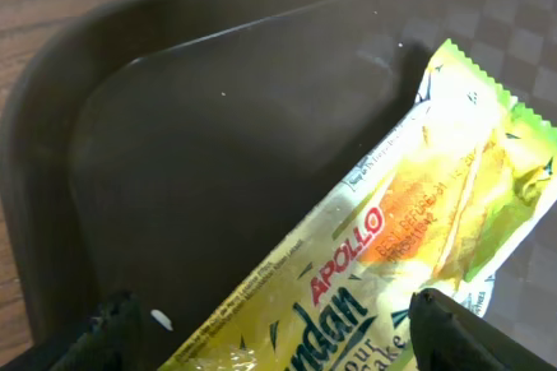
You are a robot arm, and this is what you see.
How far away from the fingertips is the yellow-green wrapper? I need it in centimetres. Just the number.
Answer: 4.9
